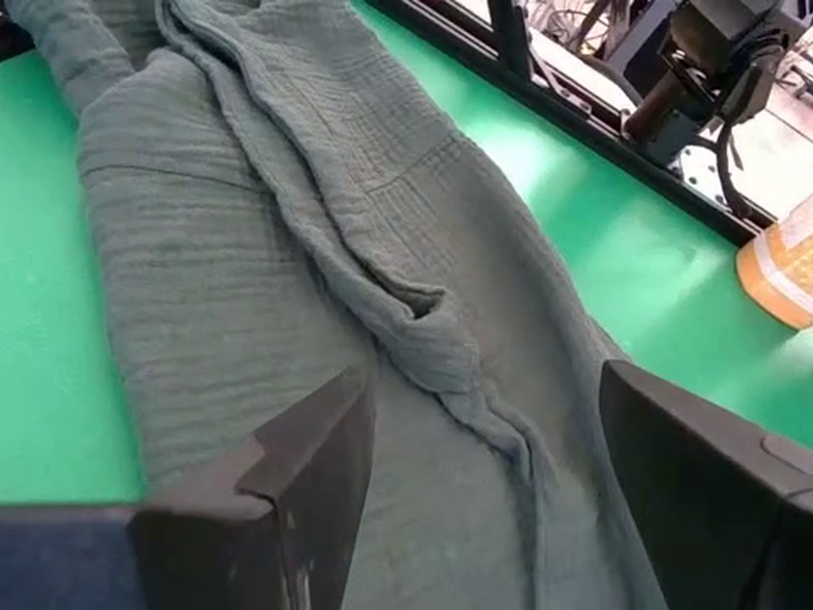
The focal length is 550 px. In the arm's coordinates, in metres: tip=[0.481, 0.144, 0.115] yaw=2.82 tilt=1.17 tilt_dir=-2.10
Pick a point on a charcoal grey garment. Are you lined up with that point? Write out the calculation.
Charcoal grey garment: pixel (322, 244)
Going straight down, the gripper lands at: (313, 571)
Gap right in the picture ≈ -0.026 m
Gap up in the picture ≈ 0.108 m
Picture right, in the arm's axes = (cos(yaw), sin(yaw)) = (cos(2.82), sin(2.82)) = (-0.949, 0.316)
Picture up, in the arm's axes = (-sin(yaw), cos(yaw)) = (-0.316, -0.949)
Move = gap right · picture right + gap up · picture up = -0.026 · (-0.949, 0.316) + 0.108 · (-0.316, -0.949) = (-0.009, -0.111) m
New position = tip + move = (0.481, 0.144) + (-0.009, -0.111) = (0.472, 0.033) m
Distance to move = √((-0.009)² + (-0.111)²) = 0.111 m
Lined up (within 0.02 m)? 0.111 ≥ 0.02, so no
